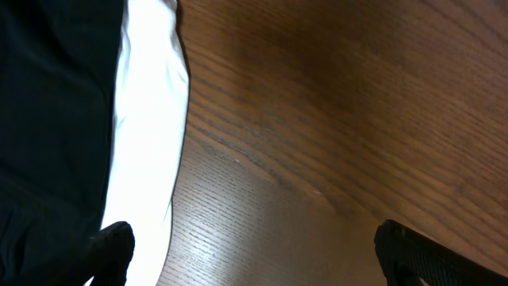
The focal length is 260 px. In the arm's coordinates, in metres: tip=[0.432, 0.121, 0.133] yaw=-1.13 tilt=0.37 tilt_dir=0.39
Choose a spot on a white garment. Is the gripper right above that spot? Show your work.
White garment: at (152, 79)
Going straight down, the gripper lands at: (251, 166)
Error right in the picture ≈ -0.085 m
Error up in the picture ≈ 0.076 m
Picture right, in the arm's axes = (cos(yaw), sin(yaw)) = (cos(-1.13), sin(-1.13)) = (0.427, -0.904)
Picture up, in the arm's axes = (-sin(yaw), cos(yaw)) = (0.904, 0.427)
Move = error right × picture right + error up × picture up = -0.085 × (0.427, -0.904) + 0.076 × (0.904, 0.427) = (0.032, 0.109) m
New position = tip + move = (0.432, 0.121) + (0.032, 0.109) = (0.464, 0.230) m
Distance to move = √(0.032² + 0.109²) = 0.114 m
Lined up (within 0.02 m)? 0.114 ≥ 0.02, so no
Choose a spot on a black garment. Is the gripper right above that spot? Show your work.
Black garment: at (59, 32)
Going straight down, the gripper lands at: (251, 166)
Error right in the picture ≈ -0.155 m
Error up in the picture ≈ 0.111 m
Picture right, in the arm's axes = (cos(yaw), sin(yaw)) = (cos(-1.13), sin(-1.13)) = (0.427, -0.904)
Picture up, in the arm's axes = (-sin(yaw), cos(yaw)) = (0.904, 0.427)
Move = error right × picture right + error up × picture up = -0.155 × (0.427, -0.904) + 0.111 × (0.904, 0.427) = (0.034, 0.188) m
New position = tip + move = (0.432, 0.121) + (0.034, 0.188) = (0.466, 0.309) m
Distance to move = √(0.034² + 0.188²) = 0.191 m
Lined up (within 0.02 m)? 0.191 ≥ 0.02, so no
